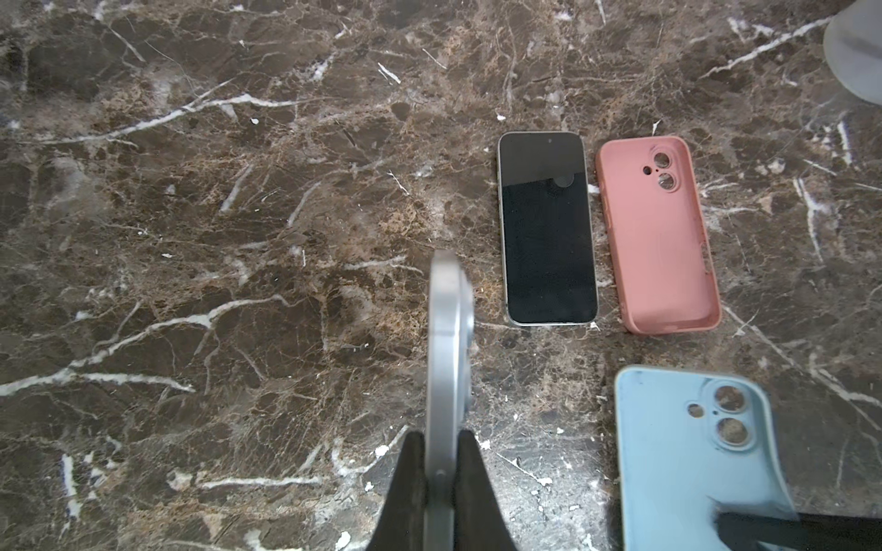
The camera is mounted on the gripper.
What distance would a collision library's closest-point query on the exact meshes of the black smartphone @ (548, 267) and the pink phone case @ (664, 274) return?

1.0 centimetres

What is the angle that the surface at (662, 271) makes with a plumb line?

89 deg

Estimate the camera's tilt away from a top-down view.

10 deg

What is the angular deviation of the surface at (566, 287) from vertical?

89 deg

